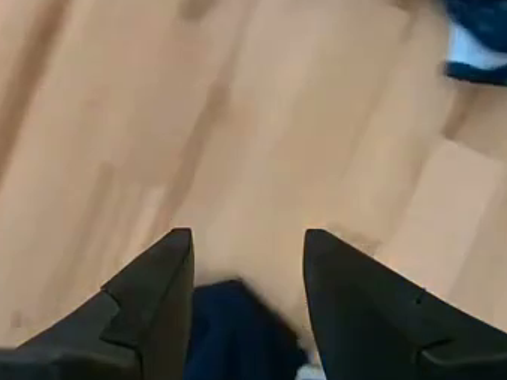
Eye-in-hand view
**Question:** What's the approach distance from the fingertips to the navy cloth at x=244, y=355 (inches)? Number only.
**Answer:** 4.0

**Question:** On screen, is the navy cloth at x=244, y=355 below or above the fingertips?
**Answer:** below

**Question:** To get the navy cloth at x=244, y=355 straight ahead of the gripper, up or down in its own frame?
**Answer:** down

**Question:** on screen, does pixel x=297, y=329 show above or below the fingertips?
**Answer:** below

